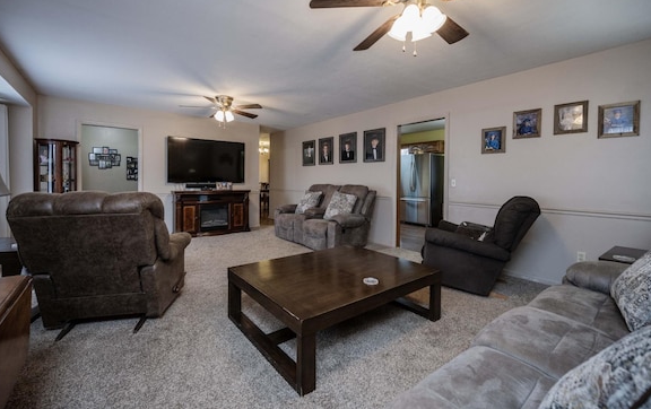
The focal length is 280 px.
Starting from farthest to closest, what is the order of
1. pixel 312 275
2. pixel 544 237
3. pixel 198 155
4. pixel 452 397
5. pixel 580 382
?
pixel 198 155 → pixel 544 237 → pixel 312 275 → pixel 452 397 → pixel 580 382

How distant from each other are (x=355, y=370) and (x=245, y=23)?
261 cm

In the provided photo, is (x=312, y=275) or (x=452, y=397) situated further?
(x=312, y=275)

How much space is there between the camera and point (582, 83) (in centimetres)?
293

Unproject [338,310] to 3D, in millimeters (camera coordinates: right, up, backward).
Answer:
(67, -585, -1600)

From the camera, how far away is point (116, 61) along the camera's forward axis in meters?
2.89

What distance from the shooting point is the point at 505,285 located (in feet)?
10.3

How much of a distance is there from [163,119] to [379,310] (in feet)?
16.8

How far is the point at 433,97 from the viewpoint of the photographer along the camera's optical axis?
13.5 ft

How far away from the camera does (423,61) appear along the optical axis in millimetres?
2992

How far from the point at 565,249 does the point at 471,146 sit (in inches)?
59.7

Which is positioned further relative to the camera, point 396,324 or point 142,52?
point 142,52

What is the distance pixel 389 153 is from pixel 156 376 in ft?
13.6

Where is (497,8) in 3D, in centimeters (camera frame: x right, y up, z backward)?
(126, 144, -210)

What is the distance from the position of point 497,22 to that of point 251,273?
275 centimetres

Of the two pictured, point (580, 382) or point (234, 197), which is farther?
point (234, 197)

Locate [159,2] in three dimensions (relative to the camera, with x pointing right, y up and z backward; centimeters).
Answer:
(-119, 145, -193)

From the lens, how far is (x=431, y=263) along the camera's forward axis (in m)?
3.03

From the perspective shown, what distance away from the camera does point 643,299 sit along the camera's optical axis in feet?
4.29

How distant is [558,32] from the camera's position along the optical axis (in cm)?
244

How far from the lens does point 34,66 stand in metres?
2.99

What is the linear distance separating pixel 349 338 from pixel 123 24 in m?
3.00

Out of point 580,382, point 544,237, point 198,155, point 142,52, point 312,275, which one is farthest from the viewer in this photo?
point 198,155
